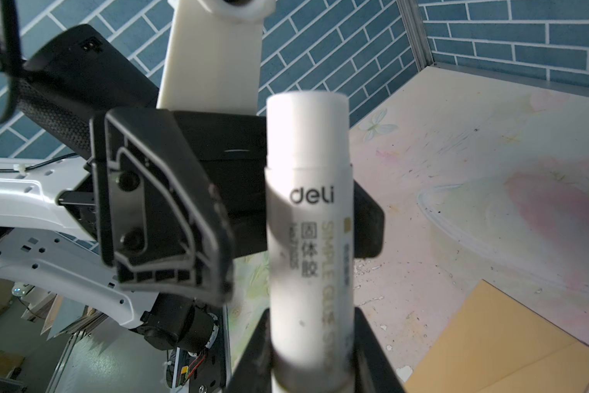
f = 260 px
**Question:** Which half, top or bottom, does the envelope occupy after the frame is given a three-quarter turn anticlockwise?
(A) top
(B) bottom
**Answer:** B

**Question:** Going by the picture, should the envelope be shifted right or left to make it more off-centre?
(A) right
(B) left
**Answer:** A

